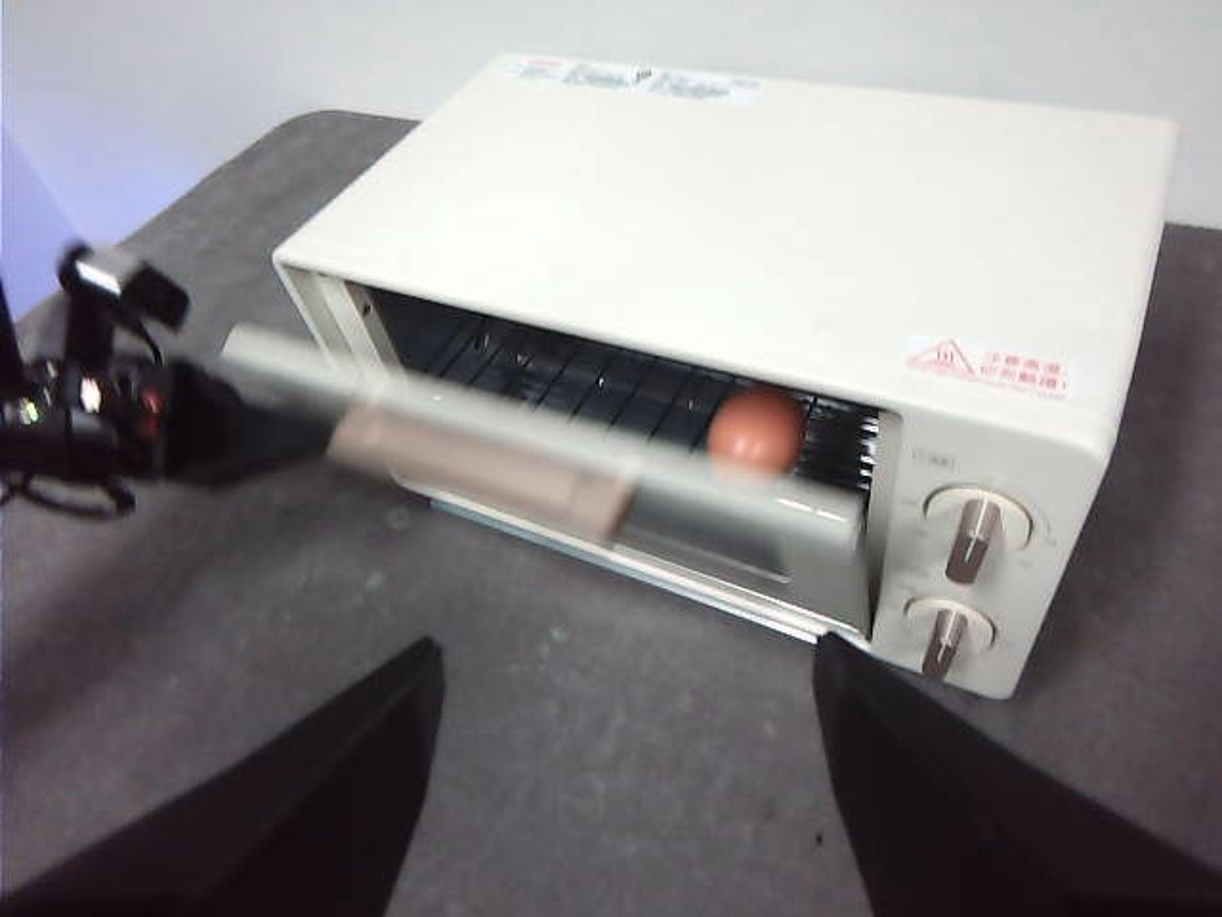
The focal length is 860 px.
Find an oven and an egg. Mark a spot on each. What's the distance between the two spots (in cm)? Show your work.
Oven: at (764, 191), depth ≈ 37.8 cm
Egg: at (758, 426), depth ≈ 41.1 cm
Difference in the image plane ≈ 10.2 cm
Depth difference = 41.1 − 37.8 = 3.3 cm
Total distance = √(difference in the image plane² + depth difference²) = √(10.2² + 3.3²) = 10.7 cm
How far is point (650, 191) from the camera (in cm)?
39.0
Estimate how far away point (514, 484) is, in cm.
36.9
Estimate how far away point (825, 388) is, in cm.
30.0
